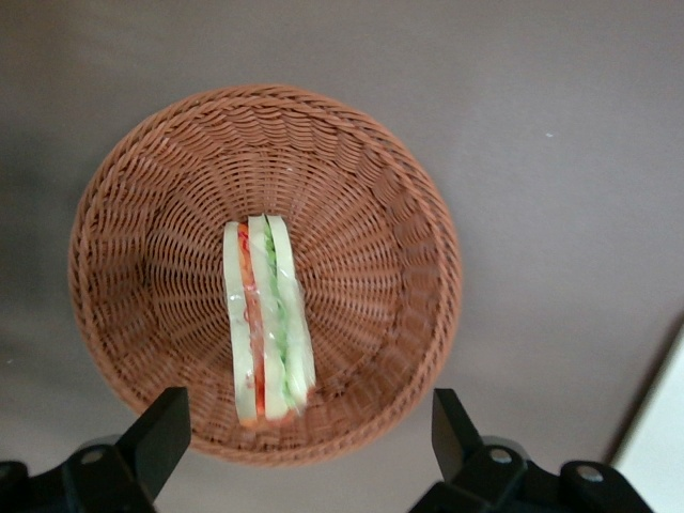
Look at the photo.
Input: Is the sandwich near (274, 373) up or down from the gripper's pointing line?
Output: Down.
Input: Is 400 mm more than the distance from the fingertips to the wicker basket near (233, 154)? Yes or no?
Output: Yes.
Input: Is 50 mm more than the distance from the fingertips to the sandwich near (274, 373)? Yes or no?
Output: No.
